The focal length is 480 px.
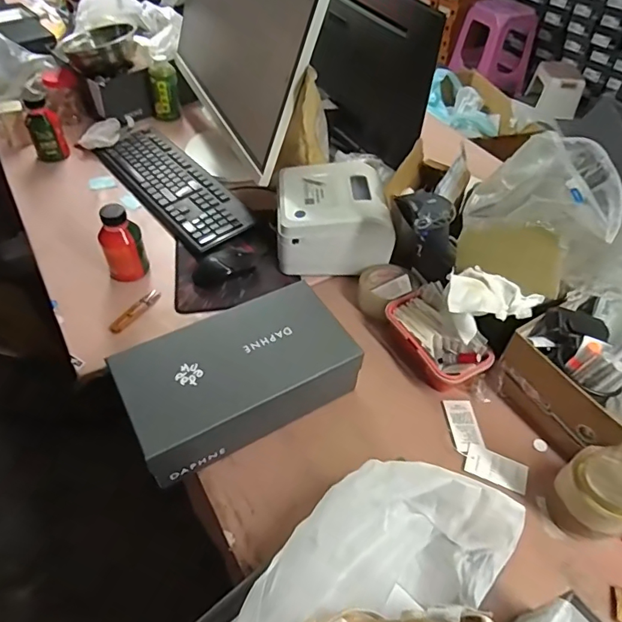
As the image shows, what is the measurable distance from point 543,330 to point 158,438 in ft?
1.762

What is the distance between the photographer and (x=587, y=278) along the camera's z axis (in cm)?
70.0

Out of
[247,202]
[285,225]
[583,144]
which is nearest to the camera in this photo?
[583,144]

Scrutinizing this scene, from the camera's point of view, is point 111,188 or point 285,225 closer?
point 285,225

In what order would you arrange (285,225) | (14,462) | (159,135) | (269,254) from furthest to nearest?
(14,462) → (159,135) → (269,254) → (285,225)

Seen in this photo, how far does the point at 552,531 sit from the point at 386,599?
0.229m

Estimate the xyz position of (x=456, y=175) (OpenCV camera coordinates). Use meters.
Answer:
(0.252, -0.234, 0.829)

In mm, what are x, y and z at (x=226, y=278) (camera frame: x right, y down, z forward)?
(-148, -56, 842)

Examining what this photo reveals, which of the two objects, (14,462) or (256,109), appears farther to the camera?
(14,462)

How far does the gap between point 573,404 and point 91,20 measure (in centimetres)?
139.4

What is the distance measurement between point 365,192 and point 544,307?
33.3 centimetres

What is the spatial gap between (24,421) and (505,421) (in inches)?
55.46

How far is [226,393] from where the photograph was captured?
606 millimetres

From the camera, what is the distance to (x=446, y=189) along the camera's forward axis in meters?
0.807

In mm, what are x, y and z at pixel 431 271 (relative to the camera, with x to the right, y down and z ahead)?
(200, -65, 794)

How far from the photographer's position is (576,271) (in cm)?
71.7

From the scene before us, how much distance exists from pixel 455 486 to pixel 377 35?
761 mm

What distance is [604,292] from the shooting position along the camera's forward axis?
70.4 centimetres

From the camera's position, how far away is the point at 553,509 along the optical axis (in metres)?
0.598

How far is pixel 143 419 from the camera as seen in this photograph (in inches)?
22.01

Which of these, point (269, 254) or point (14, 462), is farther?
point (14, 462)

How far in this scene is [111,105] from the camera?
115.3cm

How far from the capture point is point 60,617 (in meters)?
1.161
